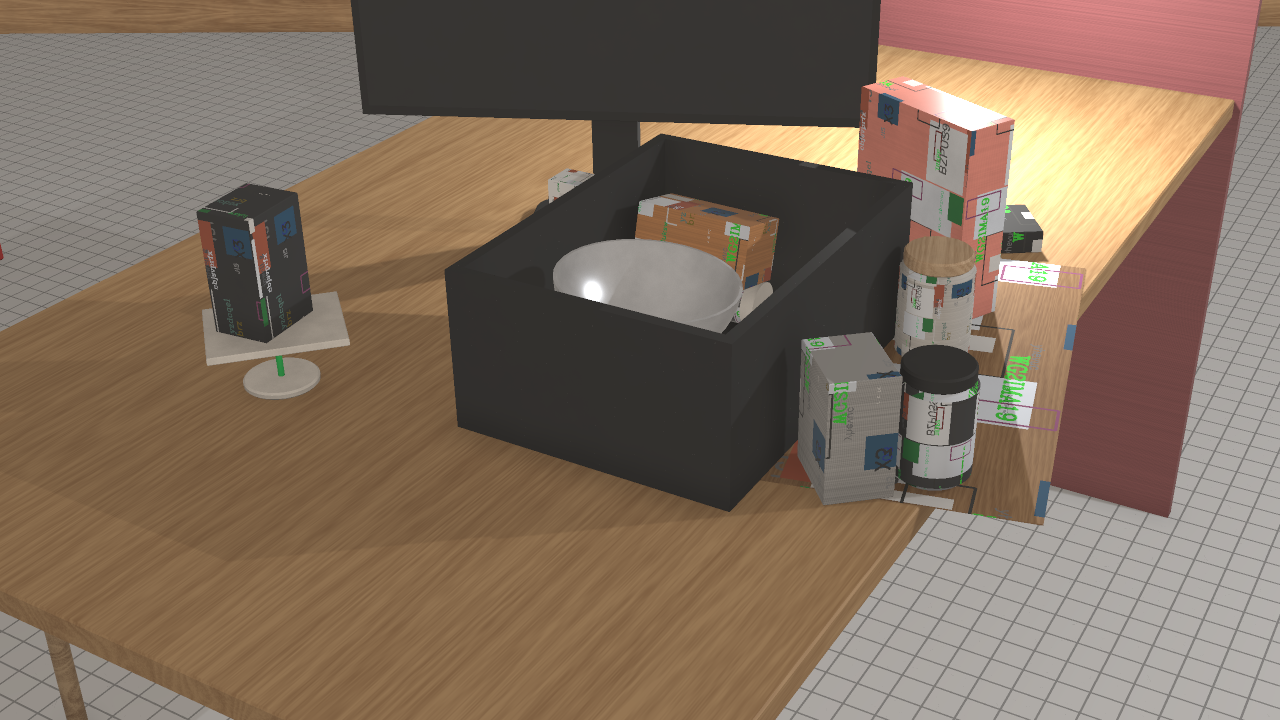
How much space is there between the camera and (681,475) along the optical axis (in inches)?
55.07

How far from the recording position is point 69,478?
1457 mm

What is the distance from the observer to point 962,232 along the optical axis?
163.6 cm

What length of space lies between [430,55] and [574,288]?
0.46 m

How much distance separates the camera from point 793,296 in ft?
4.59

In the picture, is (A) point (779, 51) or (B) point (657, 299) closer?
(B) point (657, 299)

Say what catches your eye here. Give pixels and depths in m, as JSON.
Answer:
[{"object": "box", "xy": [713, 232], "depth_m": 1.626}]

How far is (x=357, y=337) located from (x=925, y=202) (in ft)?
2.07

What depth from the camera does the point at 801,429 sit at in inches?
56.72

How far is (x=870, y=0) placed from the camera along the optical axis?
1.73 m

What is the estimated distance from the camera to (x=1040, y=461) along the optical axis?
145.2 cm

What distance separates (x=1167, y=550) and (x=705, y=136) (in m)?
1.07

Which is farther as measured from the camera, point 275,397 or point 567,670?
point 275,397

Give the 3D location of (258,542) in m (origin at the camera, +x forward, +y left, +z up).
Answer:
(1.362, 0.333, -0.159)

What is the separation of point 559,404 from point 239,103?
11.204 feet

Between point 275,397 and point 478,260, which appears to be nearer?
point 478,260

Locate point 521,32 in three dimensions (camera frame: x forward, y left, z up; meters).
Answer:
(1.801, 0.137, 0.378)

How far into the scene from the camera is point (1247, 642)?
93.20 inches
